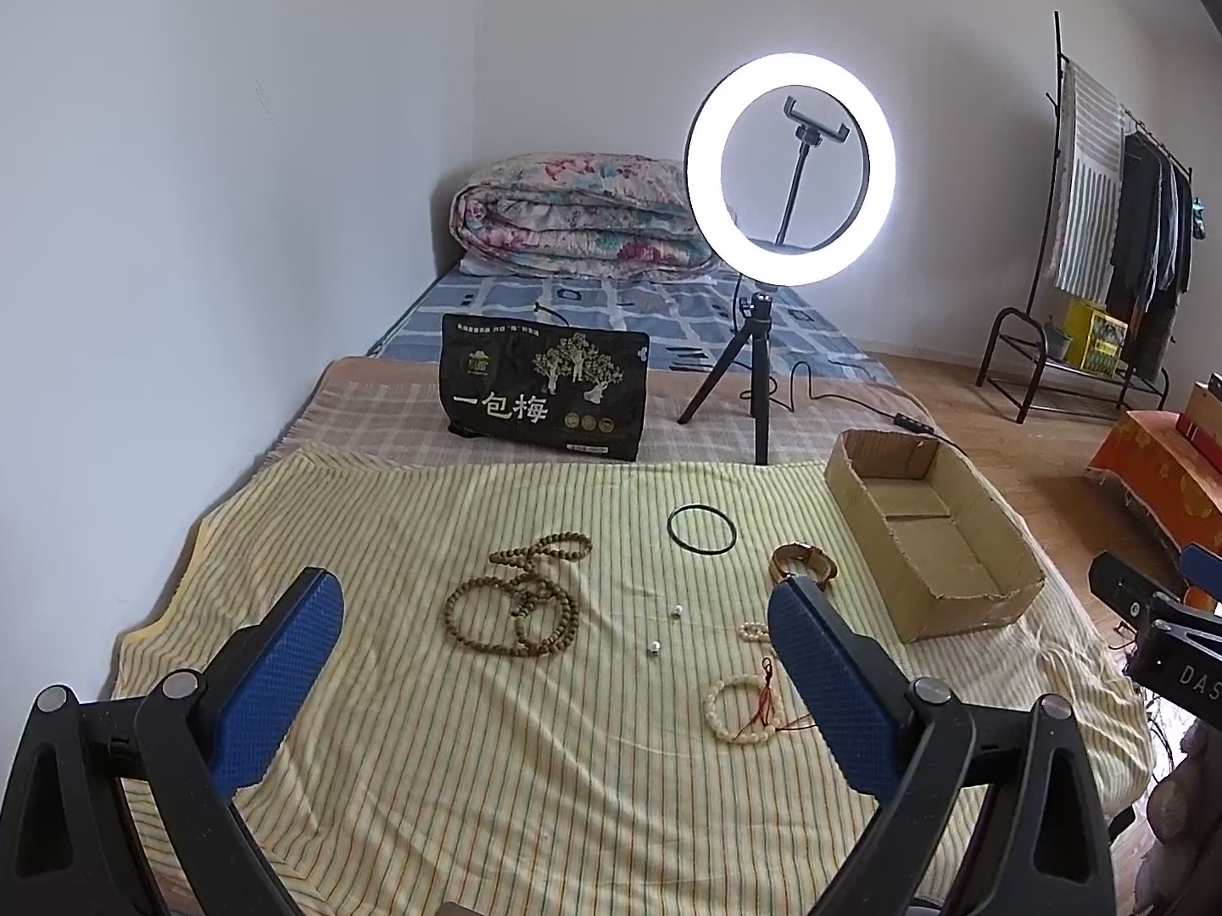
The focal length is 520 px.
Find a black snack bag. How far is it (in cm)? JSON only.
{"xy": [569, 388], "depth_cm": 57.2}
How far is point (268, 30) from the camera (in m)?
0.406
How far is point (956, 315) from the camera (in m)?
1.715
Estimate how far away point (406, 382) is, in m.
0.731
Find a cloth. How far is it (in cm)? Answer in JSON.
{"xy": [536, 212], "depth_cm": 124.1}
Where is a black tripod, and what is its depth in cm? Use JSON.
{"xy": [809, 132], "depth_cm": 41.5}
